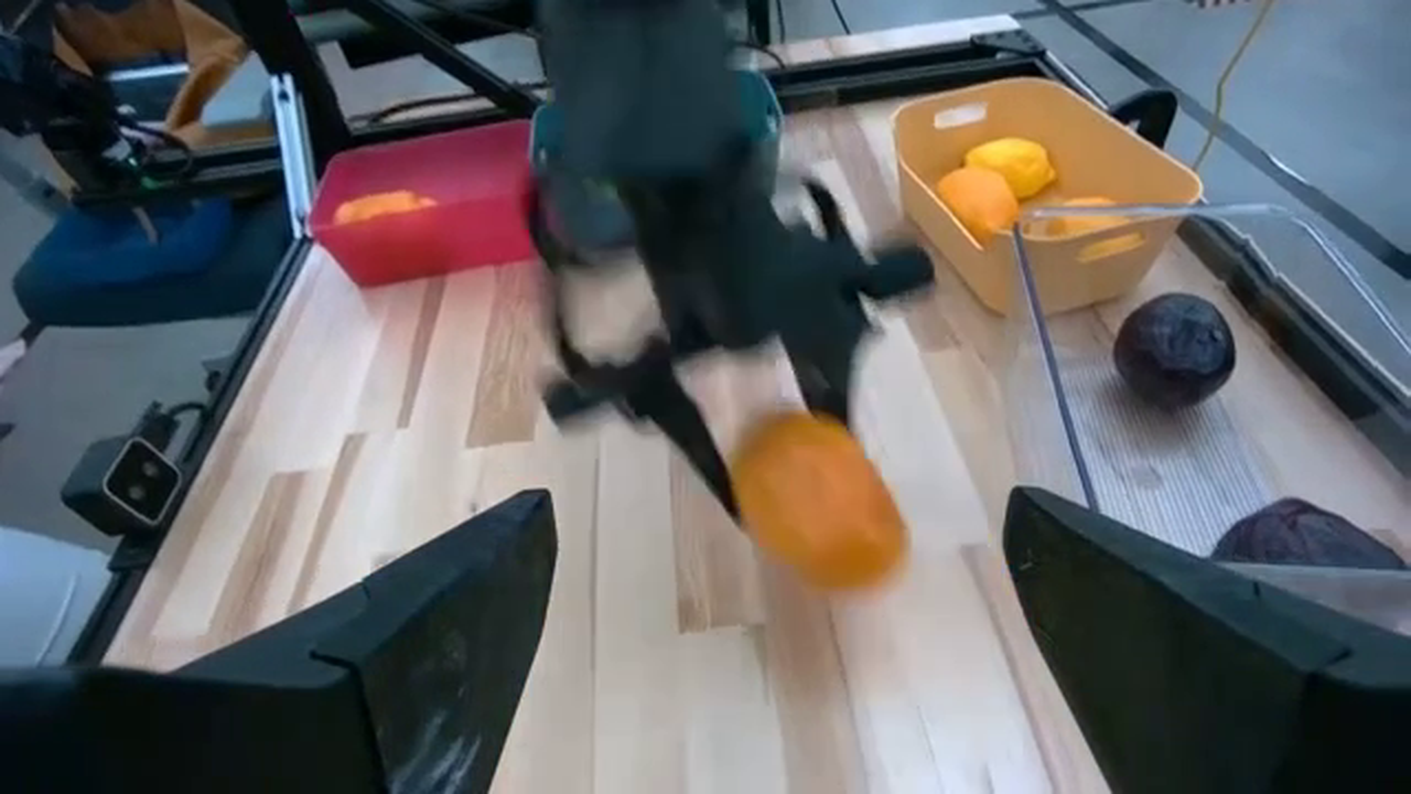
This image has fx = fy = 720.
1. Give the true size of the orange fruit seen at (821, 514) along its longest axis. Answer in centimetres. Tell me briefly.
close to 8.7 cm
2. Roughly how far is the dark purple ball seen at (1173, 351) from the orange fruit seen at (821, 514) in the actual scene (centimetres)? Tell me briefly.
Straight line: 24.6 cm.
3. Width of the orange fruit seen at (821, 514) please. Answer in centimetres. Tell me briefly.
I'd estimate 6.0 cm.
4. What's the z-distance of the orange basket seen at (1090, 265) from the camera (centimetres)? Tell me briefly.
Approximately 45.7 cm.
